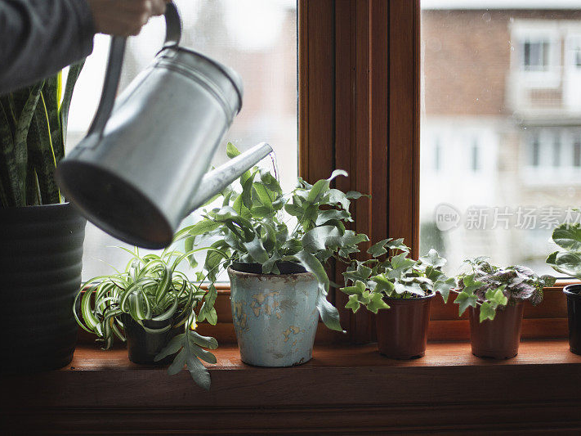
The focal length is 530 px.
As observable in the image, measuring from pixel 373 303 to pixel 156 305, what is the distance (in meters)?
0.39

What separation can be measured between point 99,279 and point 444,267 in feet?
2.37

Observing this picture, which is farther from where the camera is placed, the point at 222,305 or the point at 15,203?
the point at 222,305

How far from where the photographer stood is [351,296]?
901 mm

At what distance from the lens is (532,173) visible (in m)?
1.16

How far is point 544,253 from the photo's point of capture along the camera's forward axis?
46.4 inches

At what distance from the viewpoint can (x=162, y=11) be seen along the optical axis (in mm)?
525

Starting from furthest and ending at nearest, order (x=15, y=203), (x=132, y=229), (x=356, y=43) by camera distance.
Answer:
(x=356, y=43), (x=15, y=203), (x=132, y=229)

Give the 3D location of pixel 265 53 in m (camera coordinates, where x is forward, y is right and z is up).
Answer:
(1.10, -0.05, 0.34)

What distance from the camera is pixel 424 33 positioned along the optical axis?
43.7 inches

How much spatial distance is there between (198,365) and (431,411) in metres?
0.44

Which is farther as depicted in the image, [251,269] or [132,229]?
[251,269]

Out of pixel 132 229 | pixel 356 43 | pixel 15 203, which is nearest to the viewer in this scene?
pixel 132 229

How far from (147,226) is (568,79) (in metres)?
1.03

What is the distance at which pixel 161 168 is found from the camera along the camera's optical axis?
0.45 m

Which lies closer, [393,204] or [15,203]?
[15,203]

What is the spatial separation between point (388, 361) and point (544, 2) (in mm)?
821

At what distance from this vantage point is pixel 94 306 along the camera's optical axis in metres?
1.08

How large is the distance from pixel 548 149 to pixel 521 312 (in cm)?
38

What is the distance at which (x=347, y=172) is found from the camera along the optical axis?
1.08 metres

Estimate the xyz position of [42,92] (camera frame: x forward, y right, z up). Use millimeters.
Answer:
(855, -401, 202)

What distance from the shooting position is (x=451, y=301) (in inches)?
44.9

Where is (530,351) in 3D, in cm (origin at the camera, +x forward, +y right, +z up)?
(108, 49, -27)
